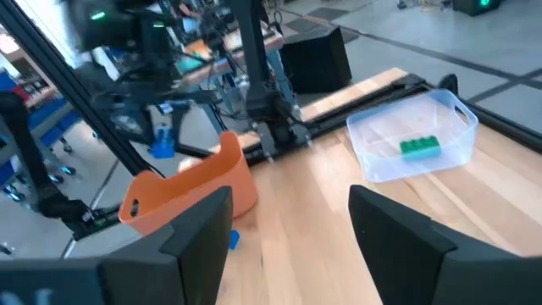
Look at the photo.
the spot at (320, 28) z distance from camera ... 248.5 centimeters
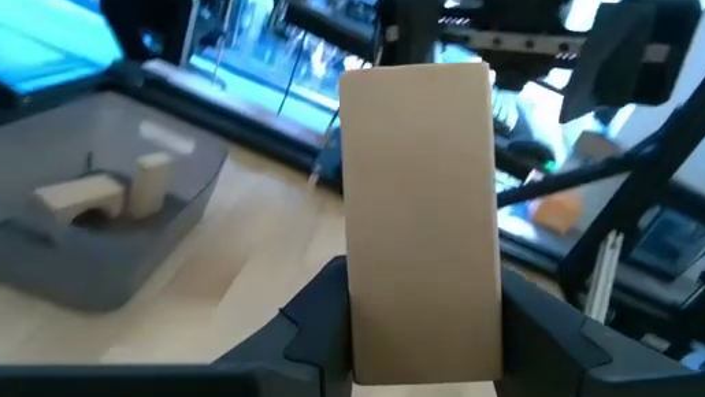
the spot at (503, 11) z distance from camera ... 28.6 centimeters
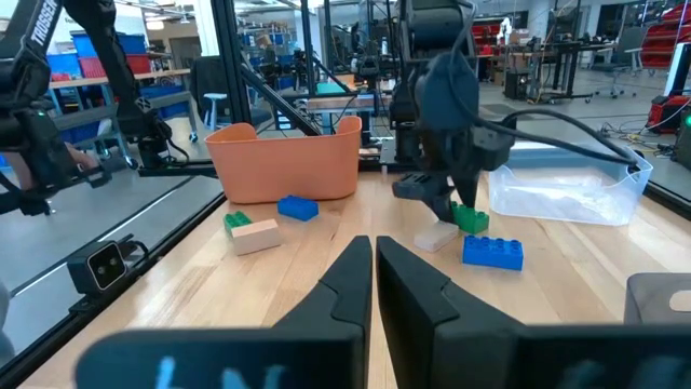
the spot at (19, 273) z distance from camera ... 195.8 centimeters
